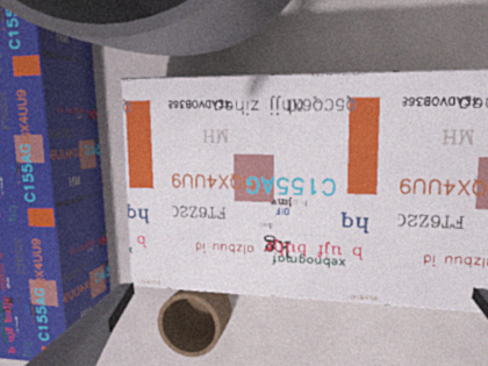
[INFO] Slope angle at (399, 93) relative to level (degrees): 0°
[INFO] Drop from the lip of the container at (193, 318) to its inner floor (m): 0.02 m
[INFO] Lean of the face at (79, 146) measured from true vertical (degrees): 0°
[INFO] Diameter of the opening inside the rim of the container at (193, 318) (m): 0.03 m
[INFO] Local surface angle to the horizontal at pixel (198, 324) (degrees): 1°
